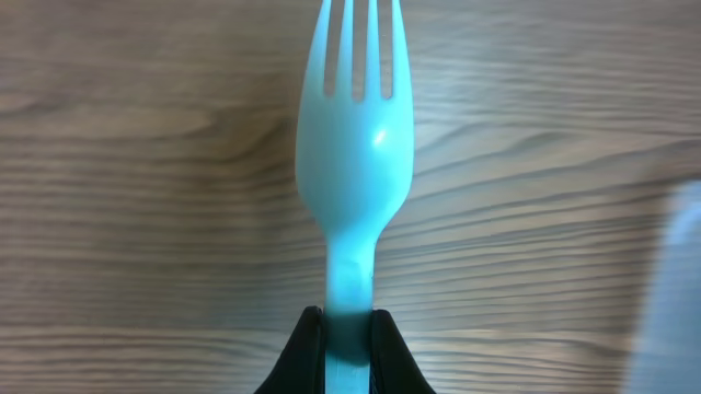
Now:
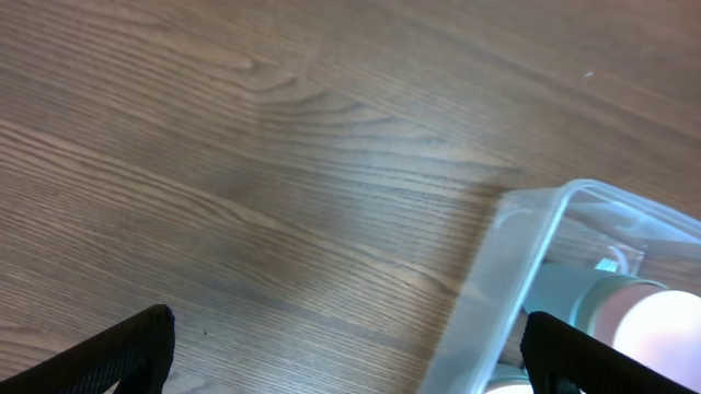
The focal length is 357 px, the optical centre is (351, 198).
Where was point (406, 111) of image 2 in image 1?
[483, 107]
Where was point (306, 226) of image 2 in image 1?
hidden
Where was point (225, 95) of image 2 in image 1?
[186, 183]
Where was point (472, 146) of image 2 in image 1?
[606, 128]
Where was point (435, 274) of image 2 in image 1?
[585, 336]
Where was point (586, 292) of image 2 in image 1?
out of view
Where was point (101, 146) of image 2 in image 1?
[41, 315]
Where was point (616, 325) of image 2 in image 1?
out of view
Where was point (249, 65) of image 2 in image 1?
[206, 121]
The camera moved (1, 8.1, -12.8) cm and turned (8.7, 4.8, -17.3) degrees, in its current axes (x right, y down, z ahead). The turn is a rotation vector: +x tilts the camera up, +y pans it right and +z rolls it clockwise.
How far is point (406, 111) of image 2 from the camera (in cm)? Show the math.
Match in image 1: (483, 107)
Lens distortion: small
Corrected for the turn = (483, 107) rotated by (-8.7, -4.8, 17.3) degrees = (460, 201)
Disparity in y = 201 - 111 = 90 px
Pixels from centre = 201 - 198 = 3 px
Depth = (focal length × move down - pixels from centre × move ahead) / disparity = (357 × 8.1 - 3 × (-12.8)) / 90 = (2891.7 - (-38.4)) / 90 = 2930.1 / 90 = 32.6 cm
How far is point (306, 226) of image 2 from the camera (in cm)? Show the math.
Match in image 1: hidden, so can't triangulate
Estimated depth ≈ 32.1 cm
